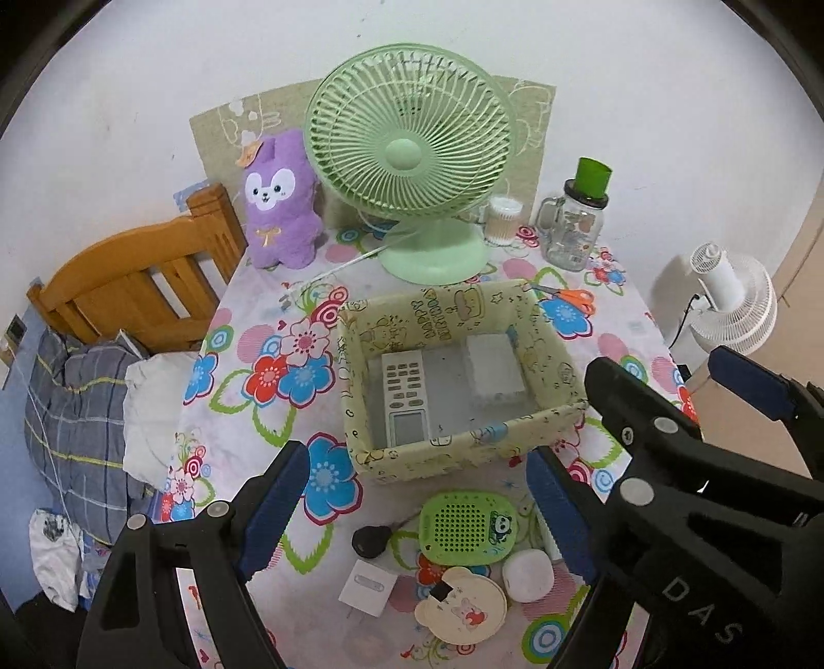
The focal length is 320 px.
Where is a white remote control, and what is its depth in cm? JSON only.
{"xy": [405, 405], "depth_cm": 31.0}
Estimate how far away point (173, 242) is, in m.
0.462
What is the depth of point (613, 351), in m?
0.376
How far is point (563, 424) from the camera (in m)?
0.243
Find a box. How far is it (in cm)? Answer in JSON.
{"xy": [430, 317], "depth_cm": 32.3}
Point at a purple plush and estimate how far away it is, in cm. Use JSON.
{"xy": [284, 226], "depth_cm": 41.8}
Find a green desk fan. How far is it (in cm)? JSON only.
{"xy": [410, 131], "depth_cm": 22.9}
